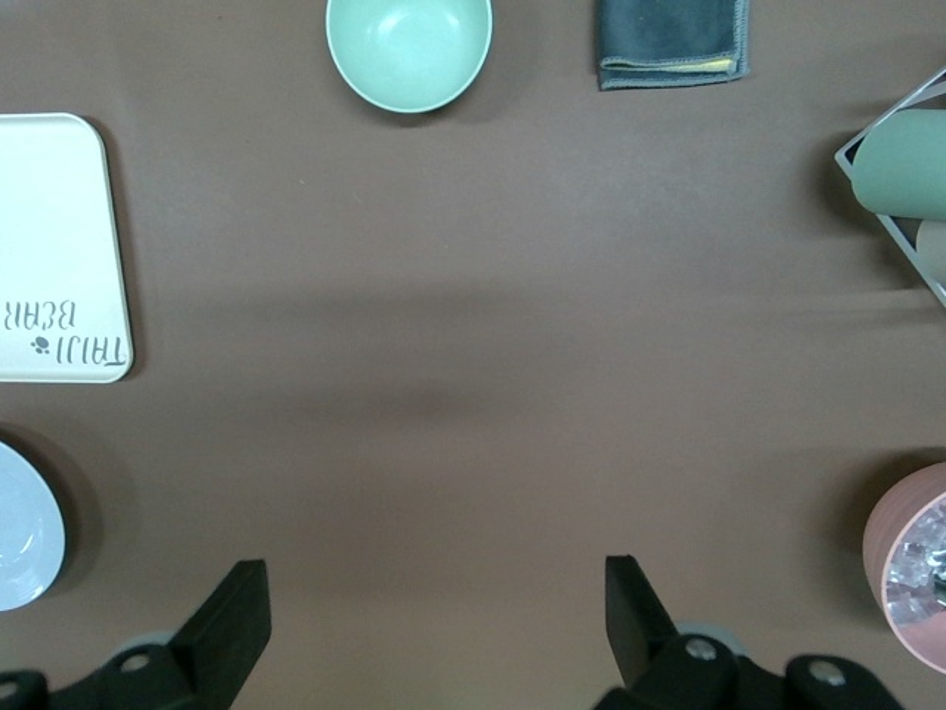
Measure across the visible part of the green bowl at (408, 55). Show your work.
Real size ≈ 12.8 cm
Opposite edges: (333, 56), (485, 56)
Size in pixels = 485 - 333 = 152 px
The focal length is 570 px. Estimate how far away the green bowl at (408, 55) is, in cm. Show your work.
Distance from the camera = focal length * real size / size in pixels = 570 * 12.8 / 152 = 48.0 cm
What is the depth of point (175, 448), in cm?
61.5
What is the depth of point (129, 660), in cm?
10.2
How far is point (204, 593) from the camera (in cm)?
65.0
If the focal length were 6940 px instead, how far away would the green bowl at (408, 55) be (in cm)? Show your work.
Distance from the camera = focal length * real size / size in pixels = 6940 * 12.8 / 152 = 584.4 cm
